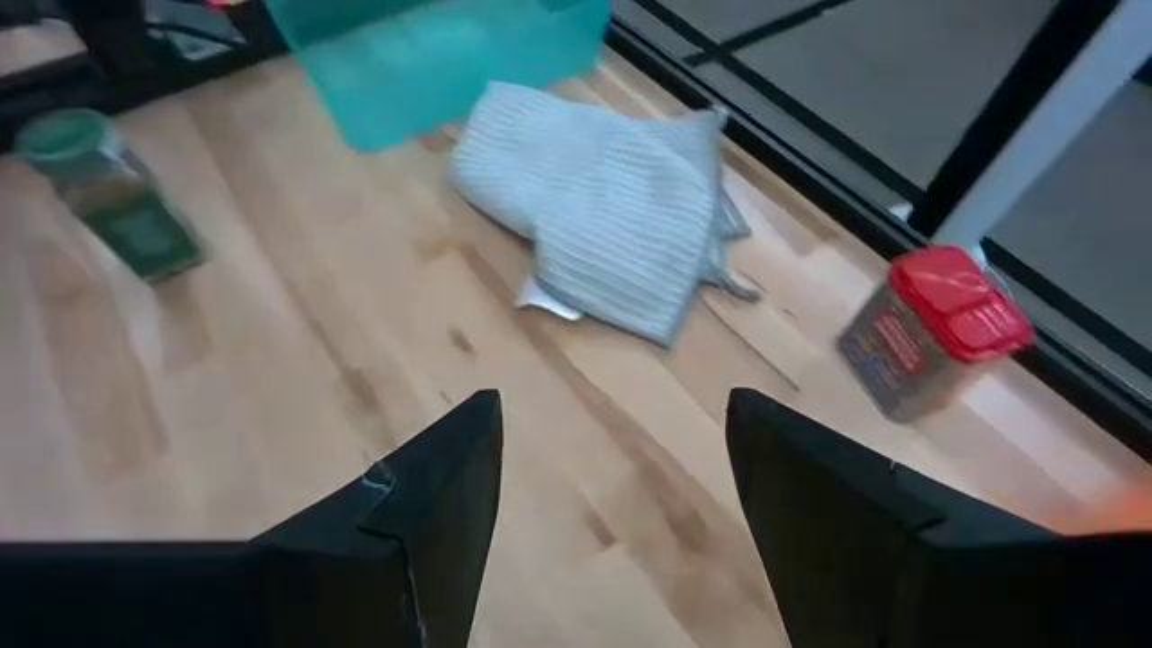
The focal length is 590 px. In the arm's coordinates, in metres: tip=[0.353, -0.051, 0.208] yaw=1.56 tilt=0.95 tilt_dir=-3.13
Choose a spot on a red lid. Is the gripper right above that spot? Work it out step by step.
Red lid: pixel (978, 324)
Going straight down, the gripper lands at: (608, 604)
Gap right in the picture ≈ 0.187 m
Gap up in the picture ≈ 0.116 m
Picture right, in the arm's axes = (cos(yaw), sin(yaw)) = (cos(1.56), sin(1.56)) = (0.011, 1.000)
Picture up, in the arm's axes = (-sin(yaw), cos(yaw)) = (-1.000, 0.011)
Move = gap right * picture right + gap up * picture up = 0.187 * (0.011, 1.000) + 0.116 * (-1.000, 0.011) = (-0.114, 0.188) m
Target = tip + move = (0.353, -0.051) + (-0.114, 0.188) = (0.239, 0.137) m
Distance to move = sqrt((-0.114)^2 + 0.188^2) = 0.220 m
Lined up (within 0.02 m)? 0.220 >= 0.02, so no
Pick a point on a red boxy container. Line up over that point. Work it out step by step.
Red boxy container: pixel (938, 323)
Going straight down, the gripper lands at: (608, 604)
Gap right in the picture ≈ 0.169 m
Gap up in the picture ≈ 0.119 m
Picture right, in the arm's axes = (cos(yaw), sin(yaw)) = (cos(1.56), sin(1.56)) = (0.011, 1.000)
Picture up, in the arm's axes = (-sin(yaw), cos(yaw)) = (-1.000, 0.011)
Move = gap right * picture right + gap up * picture up = 0.169 * (0.011, 1.000) + 0.119 * (-1.000, 0.011) = (-0.117, 0.170) m
Target = tip + move = (0.353, -0.051) + (-0.117, 0.170) = (0.236, 0.119) m
Distance to move = sqrt((-0.117)^2 + 0.170^2) = 0.206 m
Lined up before the move (within 0.02 m)? 0.206 >= 0.02, so no
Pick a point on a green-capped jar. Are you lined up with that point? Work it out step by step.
Green-capped jar: pixel (69, 143)
Going straight down, the gripper lands at: (608, 604)
Gap right in the picture ≈ -0.294 m
Gap up in the picture ≈ 0.213 m
Picture right, in the arm's axes = (cos(yaw), sin(yaw)) = (cos(1.56), sin(1.56)) = (0.011, 1.000)
Picture up, in the arm's axes = (-sin(yaw), cos(yaw)) = (-1.000, 0.011)
Move = gap right * picture right + gap up * picture up = -0.294 * (0.011, 1.000) + 0.213 * (-1.000, 0.011) = (-0.216, -0.292) m
Target = tip + move = (0.353, -0.051) + (-0.216, -0.292) = (0.137, -0.343) m
Distance to move = sqrt((-0.216)^2 + (-0.292)^2) = 0.363 m
Lined up (within 0.02 m)? 0.363 >= 0.02, so no
